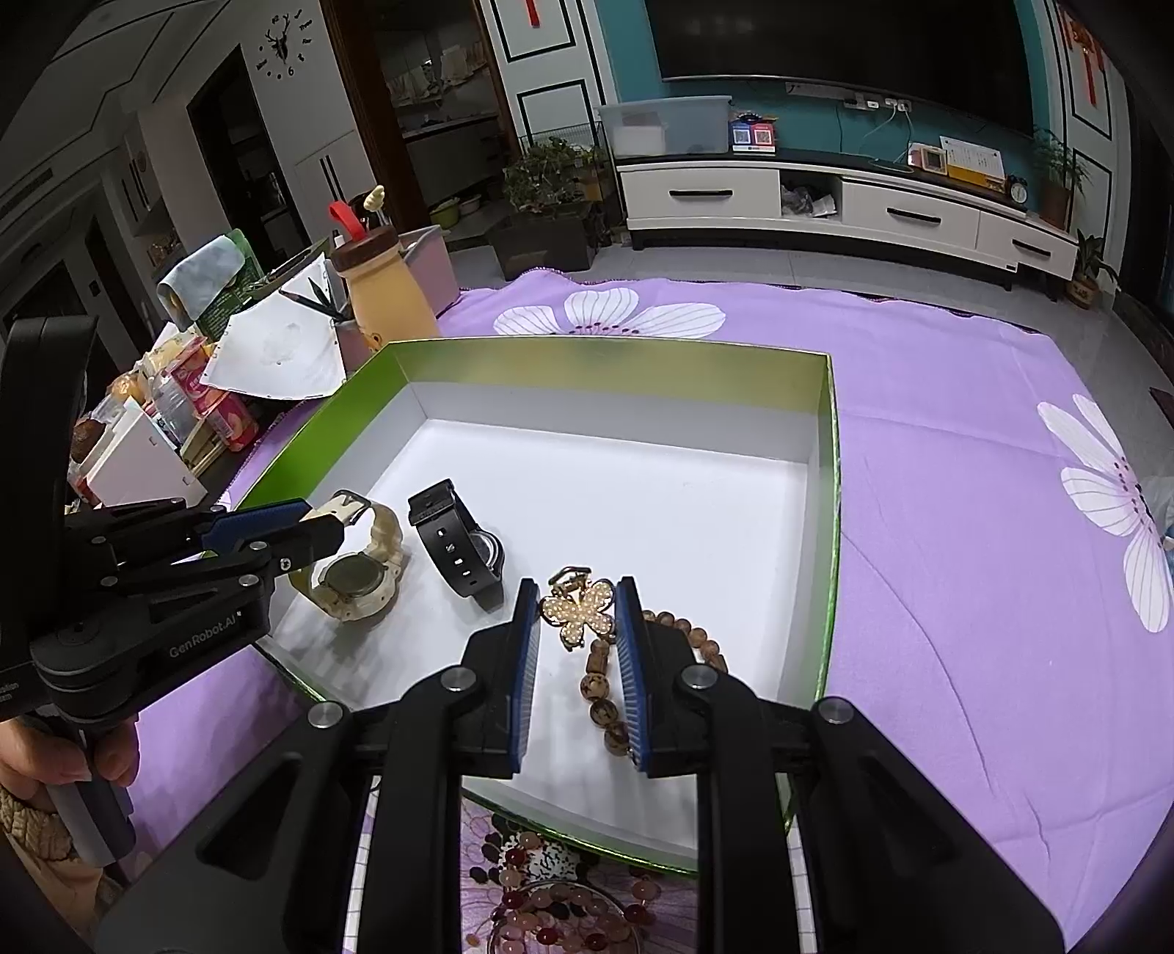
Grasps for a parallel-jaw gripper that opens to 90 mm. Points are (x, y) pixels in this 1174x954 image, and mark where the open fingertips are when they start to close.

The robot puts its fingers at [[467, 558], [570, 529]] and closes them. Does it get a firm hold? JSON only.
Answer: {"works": false, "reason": "finger_hits_object"}

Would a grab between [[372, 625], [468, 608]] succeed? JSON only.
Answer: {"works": false, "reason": "slips"}

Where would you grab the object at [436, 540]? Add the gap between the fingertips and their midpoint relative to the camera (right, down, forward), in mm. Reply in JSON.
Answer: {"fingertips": [[416, 570], [500, 532]], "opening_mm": 43, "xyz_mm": [-56, 34, 199]}

